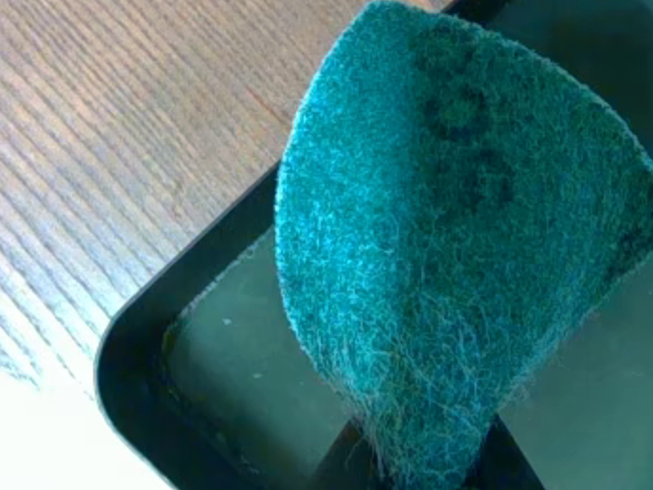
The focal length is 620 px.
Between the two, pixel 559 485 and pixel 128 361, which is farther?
pixel 559 485

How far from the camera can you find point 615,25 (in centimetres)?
22.7

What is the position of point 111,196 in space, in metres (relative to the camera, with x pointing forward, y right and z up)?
(0.220, -0.071, 0.017)

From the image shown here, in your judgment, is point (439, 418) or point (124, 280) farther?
point (124, 280)

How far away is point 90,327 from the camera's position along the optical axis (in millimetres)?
218

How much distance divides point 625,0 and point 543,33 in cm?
3.9

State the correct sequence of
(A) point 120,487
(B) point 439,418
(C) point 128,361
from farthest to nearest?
(A) point 120,487 → (C) point 128,361 → (B) point 439,418

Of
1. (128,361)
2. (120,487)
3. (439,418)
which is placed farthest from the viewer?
(120,487)

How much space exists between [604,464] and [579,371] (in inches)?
1.37

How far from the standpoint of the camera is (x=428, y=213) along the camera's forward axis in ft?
0.244

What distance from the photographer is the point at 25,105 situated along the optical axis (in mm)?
221

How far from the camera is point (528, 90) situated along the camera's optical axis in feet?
0.266

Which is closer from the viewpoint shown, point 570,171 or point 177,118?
point 570,171

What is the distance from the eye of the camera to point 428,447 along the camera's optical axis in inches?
2.71

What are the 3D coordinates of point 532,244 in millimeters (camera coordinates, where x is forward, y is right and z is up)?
(74, 25, 0)

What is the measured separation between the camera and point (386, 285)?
2.87 inches

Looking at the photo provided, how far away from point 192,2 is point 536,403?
189 millimetres

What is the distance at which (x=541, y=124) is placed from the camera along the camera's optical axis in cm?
7.9

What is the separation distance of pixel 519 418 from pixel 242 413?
0.096 metres

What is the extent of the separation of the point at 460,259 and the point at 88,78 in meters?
0.187

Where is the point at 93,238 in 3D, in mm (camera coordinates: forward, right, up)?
(219, -76, 3)

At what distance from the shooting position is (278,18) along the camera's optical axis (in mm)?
225

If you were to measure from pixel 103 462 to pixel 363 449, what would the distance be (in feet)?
0.542
